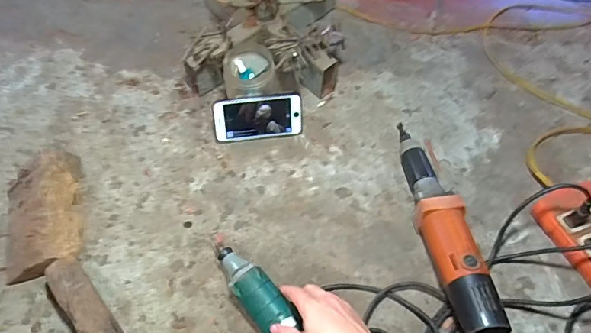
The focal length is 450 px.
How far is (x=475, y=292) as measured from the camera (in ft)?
2.004

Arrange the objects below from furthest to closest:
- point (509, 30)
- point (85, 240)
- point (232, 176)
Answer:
point (509, 30)
point (232, 176)
point (85, 240)

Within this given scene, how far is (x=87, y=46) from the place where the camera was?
0.973m

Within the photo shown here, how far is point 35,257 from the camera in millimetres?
630

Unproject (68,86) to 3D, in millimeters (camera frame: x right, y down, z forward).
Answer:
(-475, -166, 893)

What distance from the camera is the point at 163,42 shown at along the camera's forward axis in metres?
0.980

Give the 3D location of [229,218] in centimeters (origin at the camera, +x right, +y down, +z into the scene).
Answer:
(-11.0, 8.5, 72.8)

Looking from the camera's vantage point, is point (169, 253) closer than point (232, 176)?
Yes

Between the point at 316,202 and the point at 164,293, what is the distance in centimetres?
28.0

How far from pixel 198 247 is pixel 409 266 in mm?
326

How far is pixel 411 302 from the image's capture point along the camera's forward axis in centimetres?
67.1

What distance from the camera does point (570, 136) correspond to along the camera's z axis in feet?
2.770

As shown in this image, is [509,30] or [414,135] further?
[509,30]

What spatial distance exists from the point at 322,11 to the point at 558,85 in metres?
0.498

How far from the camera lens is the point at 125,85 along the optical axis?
904 mm

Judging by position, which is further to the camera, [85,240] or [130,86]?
[130,86]

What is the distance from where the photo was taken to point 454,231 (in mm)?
664

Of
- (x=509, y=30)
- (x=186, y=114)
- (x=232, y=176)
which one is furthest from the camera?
(x=509, y=30)

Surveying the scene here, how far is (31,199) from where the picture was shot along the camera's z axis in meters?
0.695

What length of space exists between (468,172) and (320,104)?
29.4cm

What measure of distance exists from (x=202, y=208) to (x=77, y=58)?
0.501 m

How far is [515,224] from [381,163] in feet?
0.746

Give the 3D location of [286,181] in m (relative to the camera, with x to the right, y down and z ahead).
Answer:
(-0.018, 0.025, 0.778)
